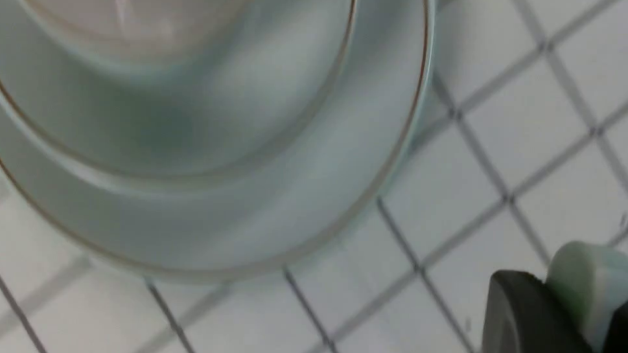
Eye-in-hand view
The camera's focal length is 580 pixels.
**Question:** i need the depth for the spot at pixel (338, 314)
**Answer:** It's about 251 mm away.

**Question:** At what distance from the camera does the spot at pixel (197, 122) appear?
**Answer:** 232 mm.

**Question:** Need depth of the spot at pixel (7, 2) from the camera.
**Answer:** Depth: 220 mm.

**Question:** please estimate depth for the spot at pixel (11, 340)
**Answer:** It's about 236 mm away.

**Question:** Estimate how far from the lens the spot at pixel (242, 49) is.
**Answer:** The camera is 237 mm from the spot at pixel (242, 49).

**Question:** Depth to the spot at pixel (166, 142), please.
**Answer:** Around 230 mm.

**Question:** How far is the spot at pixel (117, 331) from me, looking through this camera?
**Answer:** I'd estimate 243 mm.

